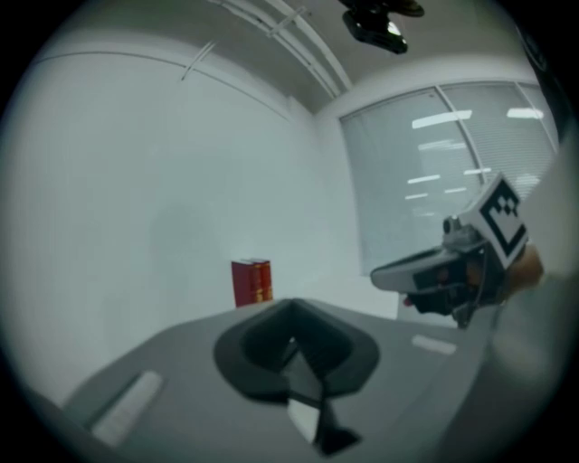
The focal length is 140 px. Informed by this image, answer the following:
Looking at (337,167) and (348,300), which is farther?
(337,167)

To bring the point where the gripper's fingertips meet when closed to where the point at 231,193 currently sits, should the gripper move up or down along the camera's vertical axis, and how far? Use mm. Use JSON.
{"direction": "up", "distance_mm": 234}

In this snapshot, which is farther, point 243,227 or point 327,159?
point 327,159

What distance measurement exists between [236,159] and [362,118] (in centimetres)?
131.3

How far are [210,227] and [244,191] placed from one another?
253 millimetres

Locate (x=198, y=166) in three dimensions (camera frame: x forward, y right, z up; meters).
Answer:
(0.493, -0.395, 0.283)

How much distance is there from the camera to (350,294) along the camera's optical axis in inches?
28.85

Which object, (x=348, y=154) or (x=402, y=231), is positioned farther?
(x=348, y=154)

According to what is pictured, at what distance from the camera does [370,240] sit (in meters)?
1.038

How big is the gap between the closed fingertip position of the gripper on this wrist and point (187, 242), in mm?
526

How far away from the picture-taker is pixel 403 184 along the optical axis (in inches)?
33.90

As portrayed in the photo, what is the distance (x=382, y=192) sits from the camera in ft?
3.202

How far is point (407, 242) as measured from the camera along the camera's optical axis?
84.9 centimetres

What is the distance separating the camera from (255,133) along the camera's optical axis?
72.7 cm

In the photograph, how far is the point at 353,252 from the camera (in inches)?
43.94

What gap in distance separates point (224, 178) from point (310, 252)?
0.752 meters

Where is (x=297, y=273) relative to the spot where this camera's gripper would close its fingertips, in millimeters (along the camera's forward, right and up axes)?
(777, 39, -224)

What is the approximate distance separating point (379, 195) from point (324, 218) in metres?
0.511

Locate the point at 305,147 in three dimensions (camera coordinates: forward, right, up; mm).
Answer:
(1113, 136, 761)

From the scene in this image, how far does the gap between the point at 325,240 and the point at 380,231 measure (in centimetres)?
46.9

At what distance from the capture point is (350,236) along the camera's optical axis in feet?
3.729

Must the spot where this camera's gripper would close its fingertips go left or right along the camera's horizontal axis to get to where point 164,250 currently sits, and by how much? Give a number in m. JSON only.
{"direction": "left", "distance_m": 0.458}

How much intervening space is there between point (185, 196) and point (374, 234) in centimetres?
124.8

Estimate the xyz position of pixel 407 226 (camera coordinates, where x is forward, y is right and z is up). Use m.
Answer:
(0.853, 0.893, 0.043)

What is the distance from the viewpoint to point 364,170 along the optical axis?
41.92 inches

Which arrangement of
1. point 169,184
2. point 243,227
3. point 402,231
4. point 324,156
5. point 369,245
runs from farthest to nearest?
point 324,156, point 369,245, point 402,231, point 243,227, point 169,184

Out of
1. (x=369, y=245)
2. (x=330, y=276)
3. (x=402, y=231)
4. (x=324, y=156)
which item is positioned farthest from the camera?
(x=324, y=156)
